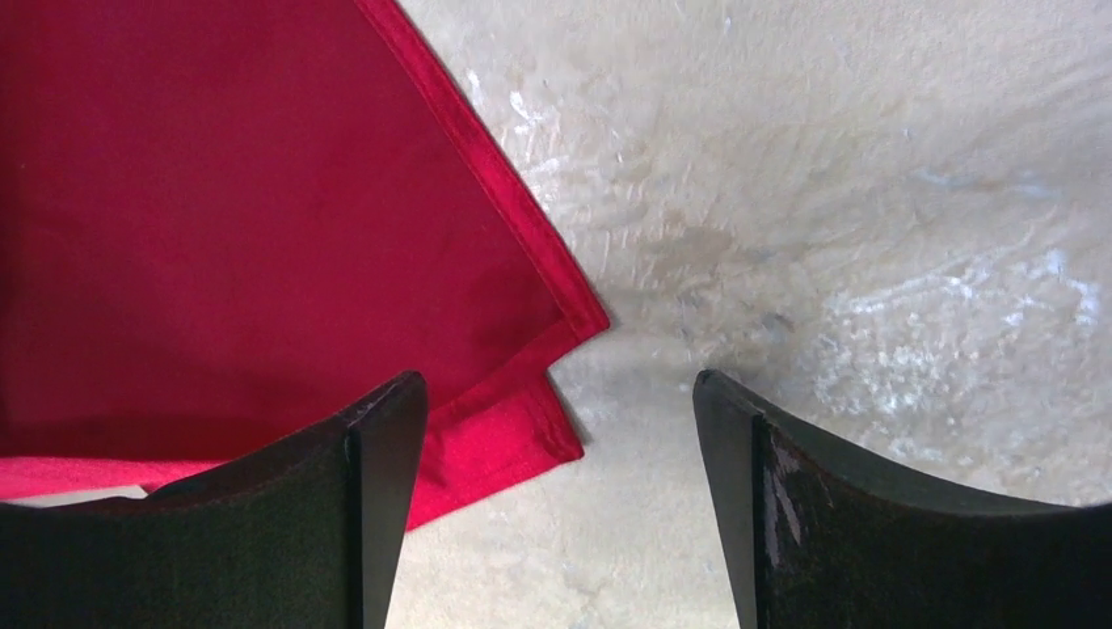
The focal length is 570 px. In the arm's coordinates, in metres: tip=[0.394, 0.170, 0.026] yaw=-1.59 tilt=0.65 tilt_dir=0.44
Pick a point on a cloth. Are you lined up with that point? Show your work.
Cloth: pixel (279, 241)
Going straight down, the gripper lands at: (576, 363)
Gap right in the image ≈ -0.094 m
Gap up in the image ≈ 0.031 m
Image right, in the arm's axes = (cos(yaw), sin(yaw)) = (cos(-1.59), sin(-1.59)) = (-0.019, -1.000)
Image up, in the arm's axes = (-sin(yaw), cos(yaw)) = (1.000, -0.019)
Move = gap right × image right + gap up × image up = -0.094 × (-0.019, -1.000) + 0.031 × (1.000, -0.019) = (0.033, 0.093) m
Target = tip + move = (0.394, 0.170) + (0.033, 0.093) = (0.427, 0.263) m
Length of the move = √(0.033² + 0.093²) = 0.099 m
Lined up (within 0.02 m)? 0.099 ≥ 0.02, so no
